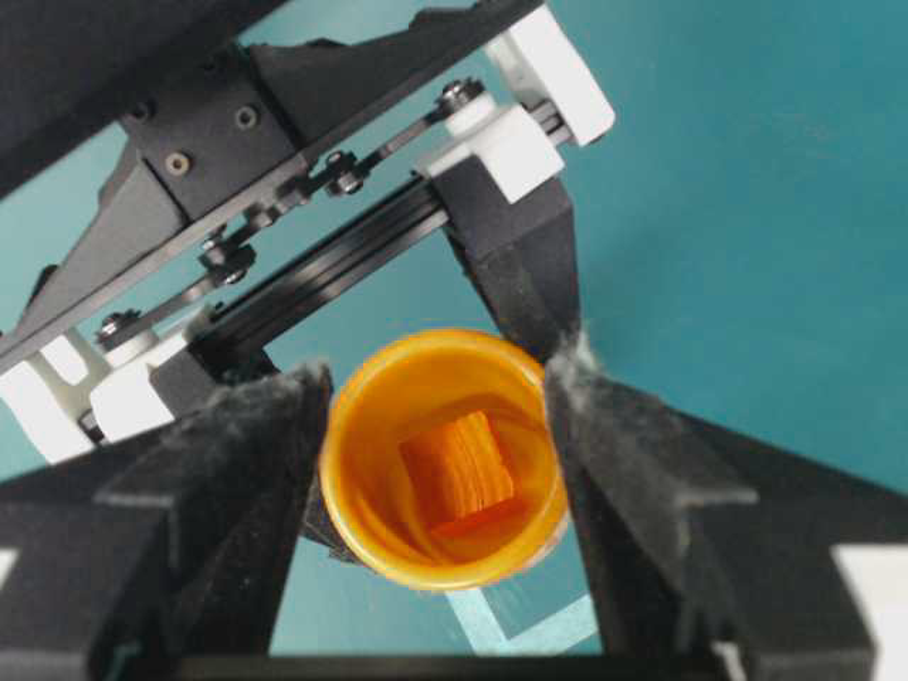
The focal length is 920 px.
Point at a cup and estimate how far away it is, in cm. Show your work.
Location: (356, 427)
Endpoints: (414, 335), (462, 589)
Size in pixels = √((462 - 414)² + (589 - 335)²) = 258 px
True size ≈ 4.8 cm
Distance = focal length · true size / size in pixels = 920 · 4.8 / 258 = 17.1 cm
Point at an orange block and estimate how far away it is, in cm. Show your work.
Location: (457, 473)
Endpoints: (440, 426), (478, 525)
Size in pixels = √((478 - 440)² + (525 - 426)²) = 106 px
True size ≈ 2.1 cm
Distance = focal length · true size / size in pixels = 920 · 2.1 / 106 = 18.2 cm
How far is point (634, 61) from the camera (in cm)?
35.6
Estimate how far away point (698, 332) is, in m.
0.320
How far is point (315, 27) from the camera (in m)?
0.375
